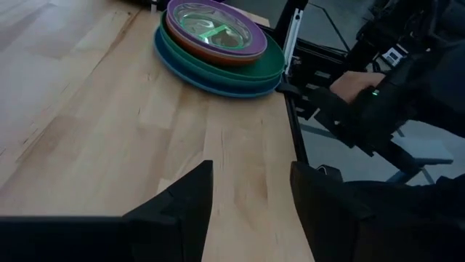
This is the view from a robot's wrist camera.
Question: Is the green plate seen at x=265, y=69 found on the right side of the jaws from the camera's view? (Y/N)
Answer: Y

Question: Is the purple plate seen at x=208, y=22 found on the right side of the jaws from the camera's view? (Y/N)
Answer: N

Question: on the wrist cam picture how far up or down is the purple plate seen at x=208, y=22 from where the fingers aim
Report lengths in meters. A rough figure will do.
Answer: 0.10 meters up

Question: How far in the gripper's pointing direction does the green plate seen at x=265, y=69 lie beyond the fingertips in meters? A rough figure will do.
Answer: roughly 0.38 meters

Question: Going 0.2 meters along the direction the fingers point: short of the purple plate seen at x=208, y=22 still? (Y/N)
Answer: Y

